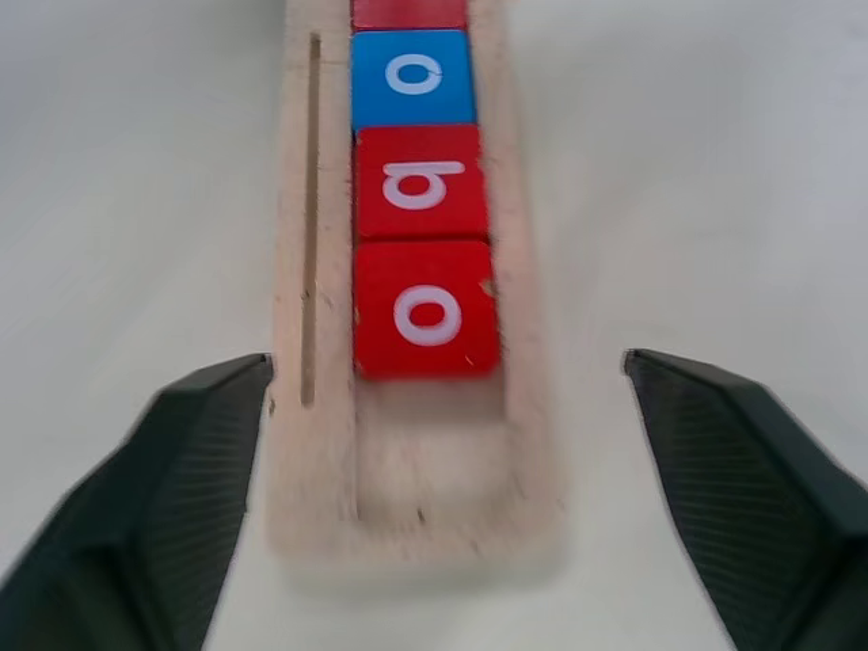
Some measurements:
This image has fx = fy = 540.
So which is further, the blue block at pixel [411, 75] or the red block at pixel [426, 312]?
the blue block

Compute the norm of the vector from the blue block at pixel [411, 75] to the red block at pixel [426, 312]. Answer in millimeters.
~66mm

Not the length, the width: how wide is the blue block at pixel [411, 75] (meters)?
~0.031m

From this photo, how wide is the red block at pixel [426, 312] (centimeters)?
~3.0cm

